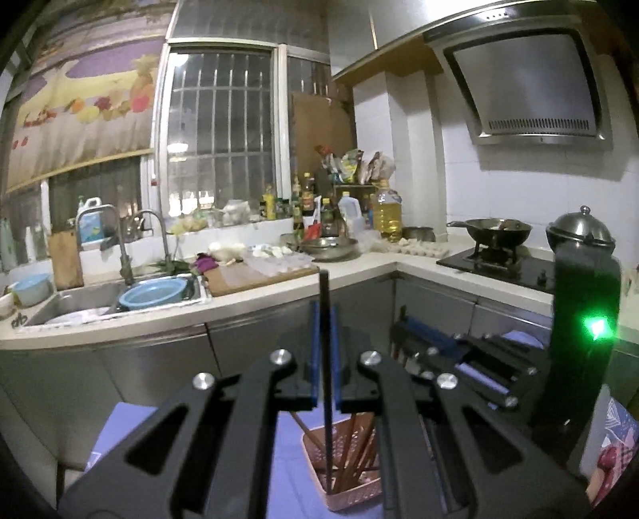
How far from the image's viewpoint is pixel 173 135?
1044mm

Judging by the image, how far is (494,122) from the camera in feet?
2.507

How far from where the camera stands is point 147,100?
2.660 ft

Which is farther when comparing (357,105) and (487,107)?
(357,105)

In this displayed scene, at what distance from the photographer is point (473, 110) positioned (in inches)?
32.02

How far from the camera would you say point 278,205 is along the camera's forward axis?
1266mm

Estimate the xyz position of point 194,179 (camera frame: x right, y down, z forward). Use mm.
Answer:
(-699, -401, 1165)

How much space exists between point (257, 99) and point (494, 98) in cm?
130.0

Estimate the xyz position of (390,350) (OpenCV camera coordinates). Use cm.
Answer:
(31.4, 45.6, 106.4)

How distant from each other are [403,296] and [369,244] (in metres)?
0.281

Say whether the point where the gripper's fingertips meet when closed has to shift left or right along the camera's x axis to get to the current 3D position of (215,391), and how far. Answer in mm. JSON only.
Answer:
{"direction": "left", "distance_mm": 32}

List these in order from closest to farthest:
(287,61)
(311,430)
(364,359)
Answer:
(364,359) → (311,430) → (287,61)

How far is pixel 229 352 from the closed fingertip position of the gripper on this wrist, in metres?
0.650

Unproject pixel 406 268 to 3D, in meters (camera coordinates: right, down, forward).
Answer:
(0.324, 0.062, 0.929)

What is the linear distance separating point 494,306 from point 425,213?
0.759m

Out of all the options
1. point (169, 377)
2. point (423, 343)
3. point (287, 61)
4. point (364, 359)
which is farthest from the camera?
point (287, 61)

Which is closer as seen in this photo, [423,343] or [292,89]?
[423,343]

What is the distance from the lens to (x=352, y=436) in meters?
0.237

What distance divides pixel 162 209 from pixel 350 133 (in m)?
1.205

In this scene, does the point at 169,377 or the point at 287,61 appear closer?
the point at 169,377

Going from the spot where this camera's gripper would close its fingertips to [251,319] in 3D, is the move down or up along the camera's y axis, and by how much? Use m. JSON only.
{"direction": "down", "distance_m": 0.159}

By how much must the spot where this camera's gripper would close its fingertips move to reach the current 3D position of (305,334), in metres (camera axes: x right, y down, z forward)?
(-0.007, -0.003, -0.038)

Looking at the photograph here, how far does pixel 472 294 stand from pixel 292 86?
59.61 inches

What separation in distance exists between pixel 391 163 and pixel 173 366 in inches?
51.97

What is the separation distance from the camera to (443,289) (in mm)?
795

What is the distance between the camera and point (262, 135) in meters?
1.346

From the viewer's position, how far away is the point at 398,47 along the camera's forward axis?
0.830 metres
